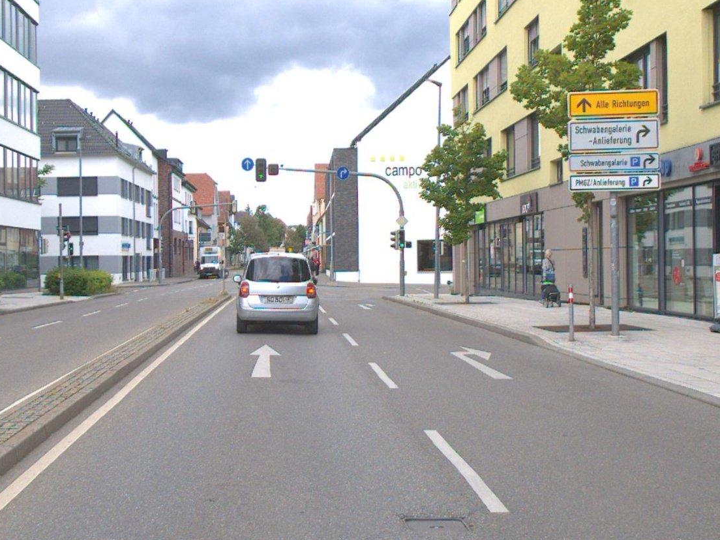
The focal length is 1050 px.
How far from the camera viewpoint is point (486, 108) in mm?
46678

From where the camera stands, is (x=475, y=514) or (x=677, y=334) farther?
(x=677, y=334)

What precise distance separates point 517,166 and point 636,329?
1781 cm

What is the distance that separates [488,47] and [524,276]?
1103 cm

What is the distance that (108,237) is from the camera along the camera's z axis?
76306 mm

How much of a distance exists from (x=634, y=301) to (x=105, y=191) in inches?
2186

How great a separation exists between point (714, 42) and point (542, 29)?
549 inches

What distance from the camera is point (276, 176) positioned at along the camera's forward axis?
4856cm

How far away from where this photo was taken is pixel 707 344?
18629 mm

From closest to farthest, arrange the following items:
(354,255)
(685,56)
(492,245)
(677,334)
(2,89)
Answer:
(677,334) → (685,56) → (492,245) → (2,89) → (354,255)

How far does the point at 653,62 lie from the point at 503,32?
56.9 ft

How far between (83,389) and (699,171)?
14893 millimetres

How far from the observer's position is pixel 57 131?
78.2 meters

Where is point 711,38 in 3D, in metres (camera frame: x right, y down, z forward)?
(7.04, -4.43, 21.48)

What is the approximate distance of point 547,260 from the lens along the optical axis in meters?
31.1

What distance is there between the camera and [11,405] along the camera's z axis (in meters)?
10.7

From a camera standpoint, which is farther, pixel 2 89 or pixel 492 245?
pixel 2 89

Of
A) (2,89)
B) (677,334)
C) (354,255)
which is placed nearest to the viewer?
(677,334)

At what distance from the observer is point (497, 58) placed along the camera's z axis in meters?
42.5

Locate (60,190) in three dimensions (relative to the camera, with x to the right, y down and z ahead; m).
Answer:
(-21.94, -5.55, 76.20)

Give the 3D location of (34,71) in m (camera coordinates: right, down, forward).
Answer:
(-17.83, -10.37, 56.72)

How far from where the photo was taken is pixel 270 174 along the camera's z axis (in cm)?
4855

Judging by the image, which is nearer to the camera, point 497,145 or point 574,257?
point 574,257
